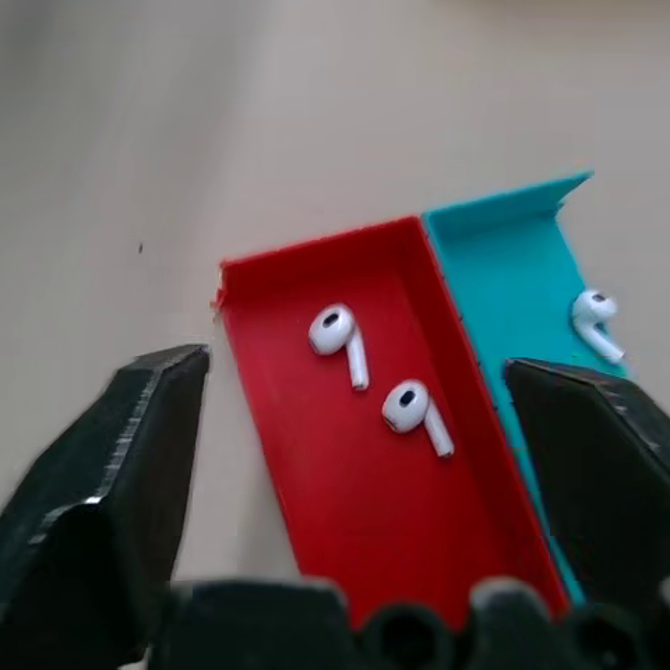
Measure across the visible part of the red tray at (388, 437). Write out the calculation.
Physical span: about 7.5 cm
Opposite edges: (271, 473), (492, 406)
Span in the image = sqrt((492 - 271)^2 + (473 - 406)^2) = 231 px
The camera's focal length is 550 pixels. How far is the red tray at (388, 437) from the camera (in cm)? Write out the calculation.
Depth = focal length * physical span / span in the image = 550 * 7.5 / 231 = 17.9 cm
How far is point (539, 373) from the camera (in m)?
0.09
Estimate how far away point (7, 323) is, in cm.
18.3
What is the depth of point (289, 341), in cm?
19.7
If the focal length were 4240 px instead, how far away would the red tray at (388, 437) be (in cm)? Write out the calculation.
Depth = focal length * physical span / span in the image = 4240 * 7.5 / 231 = 137.7 cm
